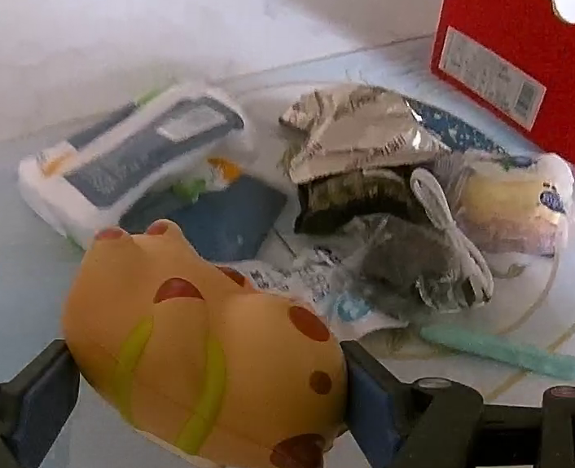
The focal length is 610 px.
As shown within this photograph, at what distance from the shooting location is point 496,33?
437mm

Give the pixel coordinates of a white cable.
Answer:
(441, 214)

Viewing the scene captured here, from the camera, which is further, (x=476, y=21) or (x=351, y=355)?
(x=476, y=21)

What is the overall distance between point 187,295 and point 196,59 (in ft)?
1.280

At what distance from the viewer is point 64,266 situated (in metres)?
0.294

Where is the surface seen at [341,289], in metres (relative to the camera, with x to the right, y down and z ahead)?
(0.027, 0.027, 0.296)

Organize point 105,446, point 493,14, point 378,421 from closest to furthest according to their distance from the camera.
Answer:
point 378,421 < point 105,446 < point 493,14

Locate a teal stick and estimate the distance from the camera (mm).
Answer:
[505, 353], 283 mm

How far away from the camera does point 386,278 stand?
11.86 inches

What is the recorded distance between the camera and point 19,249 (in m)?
0.297

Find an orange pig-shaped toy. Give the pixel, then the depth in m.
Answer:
(204, 365), 0.113 m

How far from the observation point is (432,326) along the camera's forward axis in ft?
0.949

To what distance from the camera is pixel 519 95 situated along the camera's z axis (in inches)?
17.31

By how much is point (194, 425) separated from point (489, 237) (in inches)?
9.58

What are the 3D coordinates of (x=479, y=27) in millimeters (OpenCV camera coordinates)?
(157, -162, 447)

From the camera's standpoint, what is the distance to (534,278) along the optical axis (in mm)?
328

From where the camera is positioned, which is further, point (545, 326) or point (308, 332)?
point (545, 326)

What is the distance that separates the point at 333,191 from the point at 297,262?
0.041 metres

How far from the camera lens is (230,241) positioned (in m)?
0.314
